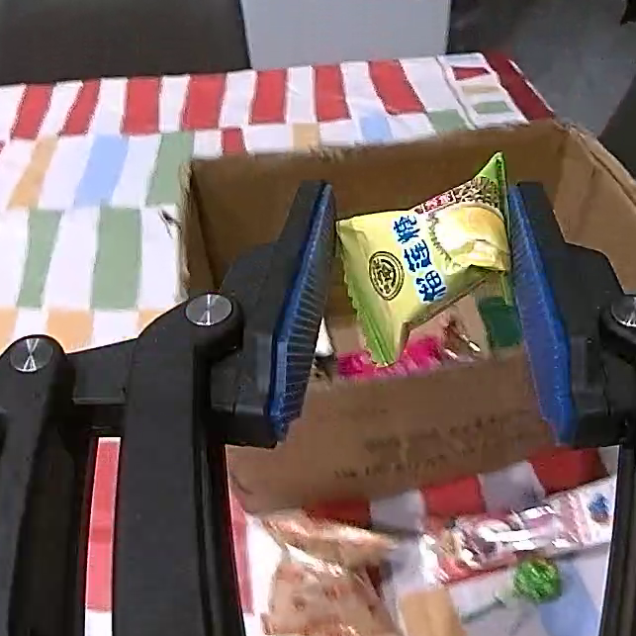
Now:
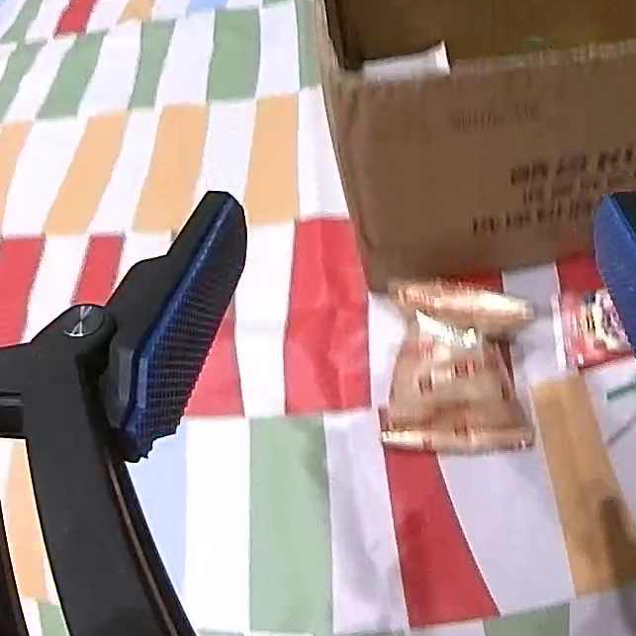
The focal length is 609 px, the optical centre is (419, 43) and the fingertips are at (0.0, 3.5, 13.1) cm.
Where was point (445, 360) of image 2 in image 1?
[314, 585]
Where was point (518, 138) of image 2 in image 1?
[370, 425]
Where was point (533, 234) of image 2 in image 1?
[393, 478]
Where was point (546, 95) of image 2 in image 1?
[393, 398]
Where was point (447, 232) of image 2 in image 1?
[312, 478]
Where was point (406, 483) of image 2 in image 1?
out of view
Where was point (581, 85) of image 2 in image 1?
[425, 389]
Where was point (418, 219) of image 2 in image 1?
[284, 470]
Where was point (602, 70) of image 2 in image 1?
[445, 378]
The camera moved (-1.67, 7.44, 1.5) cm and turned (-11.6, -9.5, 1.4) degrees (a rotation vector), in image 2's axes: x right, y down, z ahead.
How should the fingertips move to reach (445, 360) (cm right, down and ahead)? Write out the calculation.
Match in image 1: (314, 585)
Lens distortion: too large to triangulate
Depth by eye ≈ 23.2 cm
Right of the camera ≈ 1.1 cm
Down from the camera ≈ 13.4 cm
Offset = (right, down, depth) − fingertips = (1.1, 13.4, 23.2) − (0.0, 3.5, 13.1) = (1.1, 9.9, 10.1) cm
Would the fingertips close on that exact spot? no
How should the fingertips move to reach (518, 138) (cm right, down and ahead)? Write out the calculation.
Match in image 1: (370, 425)
Lens distortion: too large to triangulate
Depth by eye ≈ 22.6 cm
Right of the camera = (x − centre x) × depth ÷ focal length = (518 − 419) × 22.6 ÷ 609 = 3.7 cm
Down from the camera = (y − centre y) × depth ÷ focal length = (138 − 43) × 22.6 ÷ 609 = 3.5 cm
Offset = (right, down, depth) − fingertips = (3.7, 3.5, 22.6) − (0.0, 3.5, 13.1) = (3.7, 0.0, 9.5) cm
Would the fingertips close on that exact spot? no
